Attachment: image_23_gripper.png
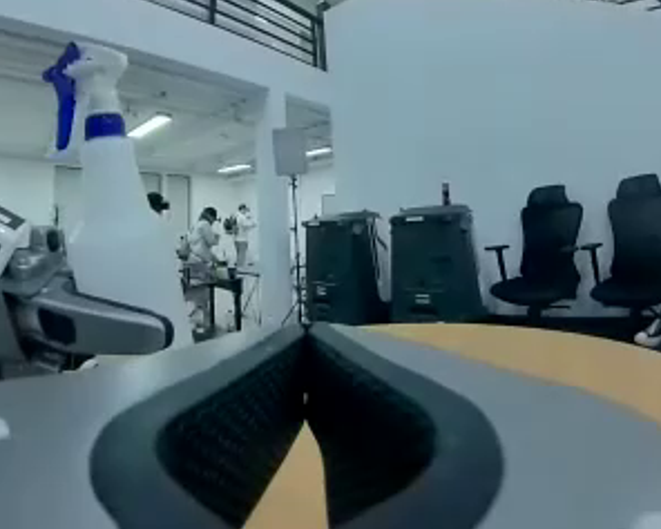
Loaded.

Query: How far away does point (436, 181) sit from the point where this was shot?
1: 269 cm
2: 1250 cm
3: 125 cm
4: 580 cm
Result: 1
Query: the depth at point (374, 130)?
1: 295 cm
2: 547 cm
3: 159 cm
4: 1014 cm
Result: 1
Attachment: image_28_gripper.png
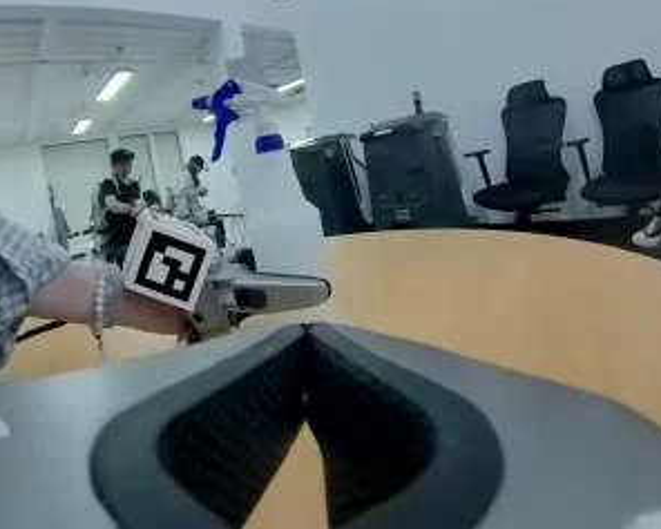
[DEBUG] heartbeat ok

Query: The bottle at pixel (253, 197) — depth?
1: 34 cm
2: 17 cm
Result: 1
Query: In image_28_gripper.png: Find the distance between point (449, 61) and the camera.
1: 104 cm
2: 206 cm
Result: 2
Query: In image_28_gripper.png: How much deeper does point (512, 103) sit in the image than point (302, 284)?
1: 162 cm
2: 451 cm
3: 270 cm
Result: 1
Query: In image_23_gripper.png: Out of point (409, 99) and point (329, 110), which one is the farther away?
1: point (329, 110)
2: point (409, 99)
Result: 1
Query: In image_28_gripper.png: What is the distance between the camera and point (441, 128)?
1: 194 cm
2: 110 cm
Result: 1
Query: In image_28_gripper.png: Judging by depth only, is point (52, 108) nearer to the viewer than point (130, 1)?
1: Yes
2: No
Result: 2
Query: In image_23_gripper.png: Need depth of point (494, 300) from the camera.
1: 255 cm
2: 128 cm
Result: 1
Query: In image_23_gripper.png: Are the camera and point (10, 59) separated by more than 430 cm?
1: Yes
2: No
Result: 2
